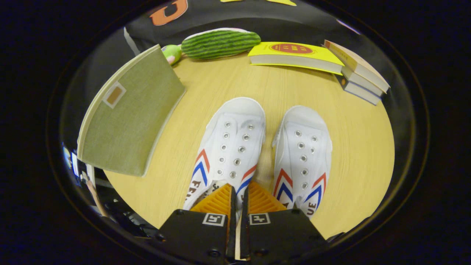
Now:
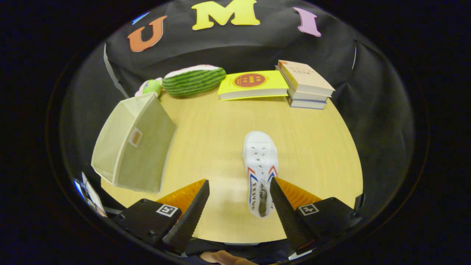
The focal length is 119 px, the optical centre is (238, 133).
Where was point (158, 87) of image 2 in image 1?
[177, 51]
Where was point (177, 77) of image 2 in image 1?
[198, 36]
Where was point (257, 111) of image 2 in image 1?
[301, 83]
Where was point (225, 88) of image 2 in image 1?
[259, 51]
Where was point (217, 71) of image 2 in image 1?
[249, 34]
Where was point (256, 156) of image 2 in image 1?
[302, 149]
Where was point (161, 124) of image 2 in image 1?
[160, 82]
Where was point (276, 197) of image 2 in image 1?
on the gripper
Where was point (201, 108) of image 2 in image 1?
[224, 71]
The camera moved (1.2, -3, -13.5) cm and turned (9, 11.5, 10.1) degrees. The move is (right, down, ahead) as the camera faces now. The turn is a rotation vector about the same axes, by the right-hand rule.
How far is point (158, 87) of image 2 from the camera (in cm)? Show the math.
Same point in image 1: (177, 51)
Lens distortion: too large to triangulate
Estimated depth ≈ 45.6 cm
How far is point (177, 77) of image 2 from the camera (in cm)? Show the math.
Same point in image 1: (198, 36)
Lens distortion: too large to triangulate
Estimated depth ≈ 37.7 cm
